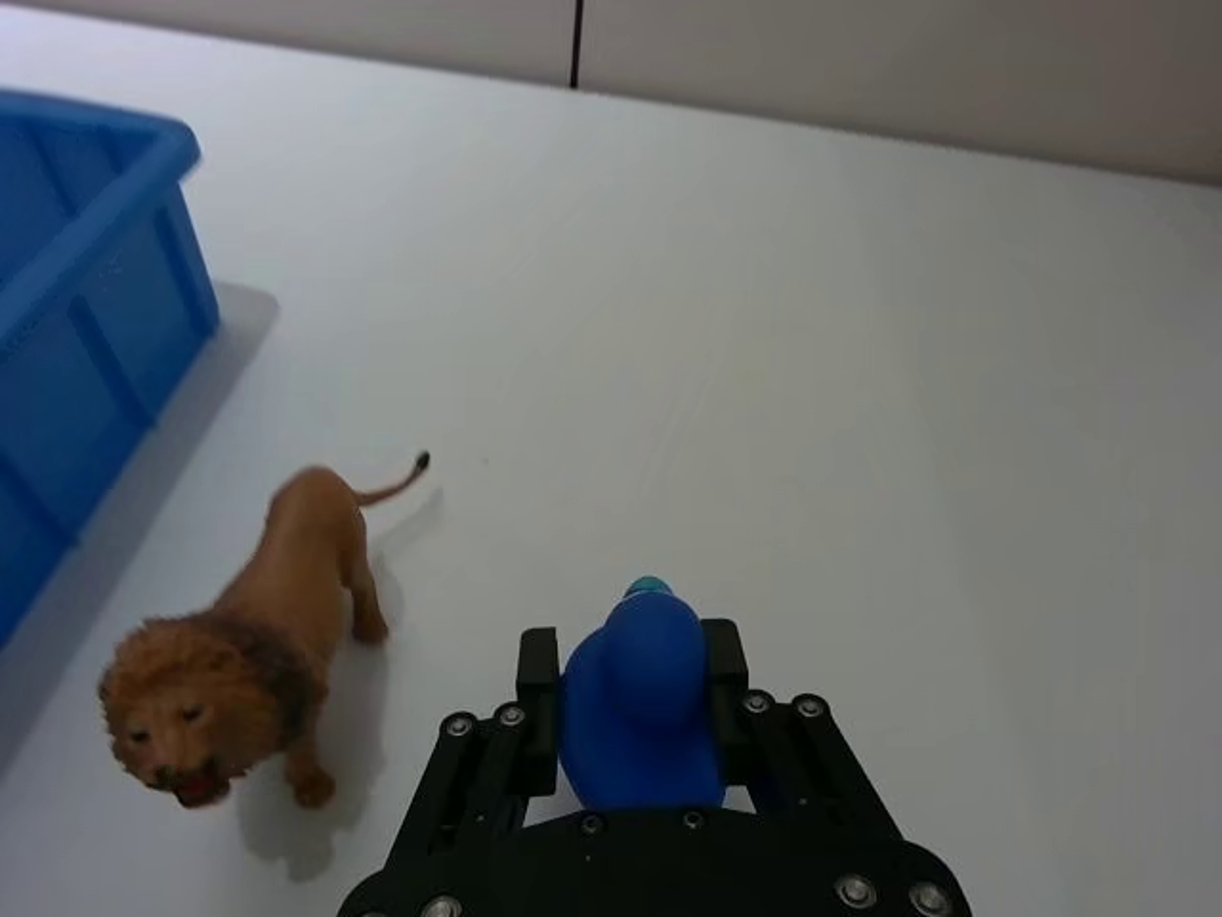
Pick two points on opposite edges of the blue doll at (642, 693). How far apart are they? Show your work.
Actual size ≈ 3.0 cm
Edge pixels: (562, 696), (703, 691)
Size in the image = √((703 - 562)² + (696 - 691)²) = 141 px
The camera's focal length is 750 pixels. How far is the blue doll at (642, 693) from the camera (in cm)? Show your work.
Distance = focal length × actual size / size in the image = 750 × 3.0 / 141 = 16.0 cm
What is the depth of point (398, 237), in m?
0.337
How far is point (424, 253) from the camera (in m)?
0.332
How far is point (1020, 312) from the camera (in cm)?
35.4
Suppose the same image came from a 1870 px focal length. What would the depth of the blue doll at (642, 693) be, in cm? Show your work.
Distance = focal length × actual size / size in the image = 1870 × 3.0 / 141 = 39.8 cm
